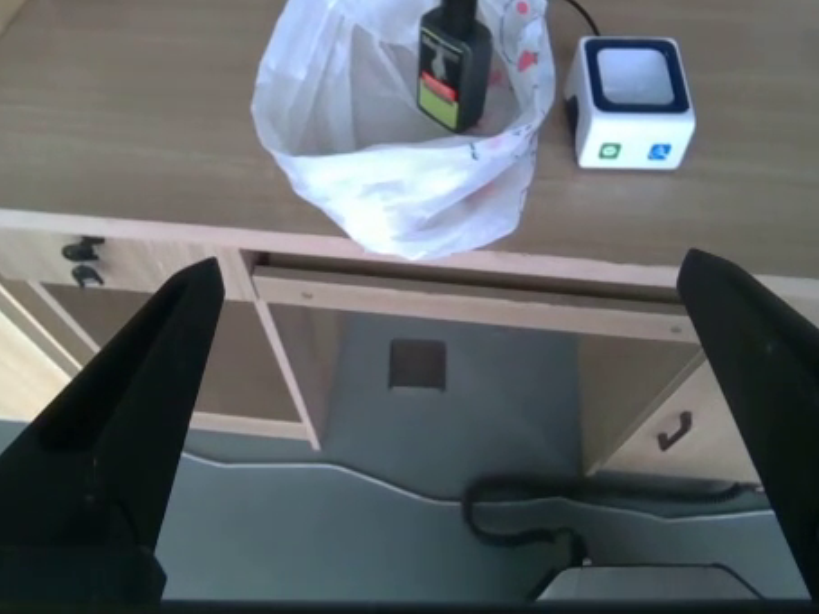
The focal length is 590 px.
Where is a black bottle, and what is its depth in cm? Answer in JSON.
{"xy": [455, 37], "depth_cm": 49.5}
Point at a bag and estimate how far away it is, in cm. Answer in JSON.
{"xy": [419, 188], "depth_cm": 45.6}
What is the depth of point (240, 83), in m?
0.608
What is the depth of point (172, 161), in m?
0.545
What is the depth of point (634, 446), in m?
0.922
